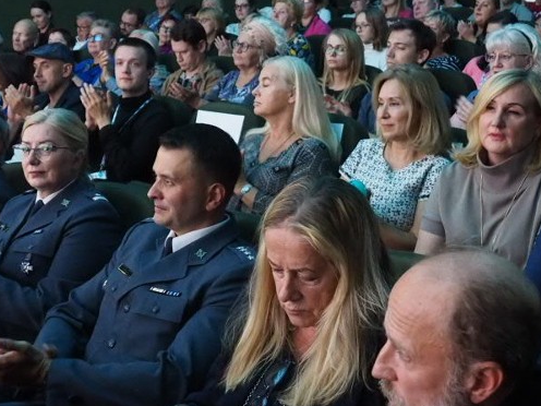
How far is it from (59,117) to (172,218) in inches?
33.6

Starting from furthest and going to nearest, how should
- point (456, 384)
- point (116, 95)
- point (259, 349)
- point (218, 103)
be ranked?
point (116, 95) → point (218, 103) → point (259, 349) → point (456, 384)

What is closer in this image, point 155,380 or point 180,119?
point 155,380

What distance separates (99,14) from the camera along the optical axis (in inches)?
463

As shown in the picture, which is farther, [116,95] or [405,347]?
[116,95]

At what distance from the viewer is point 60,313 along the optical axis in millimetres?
2686

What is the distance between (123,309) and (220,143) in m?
0.50

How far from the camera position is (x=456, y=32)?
787 cm

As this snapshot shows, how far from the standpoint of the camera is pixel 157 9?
449 inches

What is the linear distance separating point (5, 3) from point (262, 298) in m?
9.85

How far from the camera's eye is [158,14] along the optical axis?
34.7ft

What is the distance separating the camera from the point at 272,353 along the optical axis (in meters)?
2.11

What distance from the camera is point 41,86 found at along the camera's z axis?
5.33 m

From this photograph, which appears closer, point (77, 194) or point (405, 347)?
point (405, 347)

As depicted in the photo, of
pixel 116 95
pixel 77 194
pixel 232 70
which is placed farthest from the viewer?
pixel 232 70

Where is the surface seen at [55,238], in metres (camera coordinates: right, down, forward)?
(-0.64, 0.10, 3.03)

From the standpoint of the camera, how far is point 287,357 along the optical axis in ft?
6.93

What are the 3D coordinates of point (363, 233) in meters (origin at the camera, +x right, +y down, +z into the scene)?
(0.19, 0.06, 2.08)

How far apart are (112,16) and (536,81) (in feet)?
31.2

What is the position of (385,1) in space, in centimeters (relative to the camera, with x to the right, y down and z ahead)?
(110, -193, 973)

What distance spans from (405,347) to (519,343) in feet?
0.54

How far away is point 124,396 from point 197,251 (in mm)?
422

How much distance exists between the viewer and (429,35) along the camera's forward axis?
5.66 meters
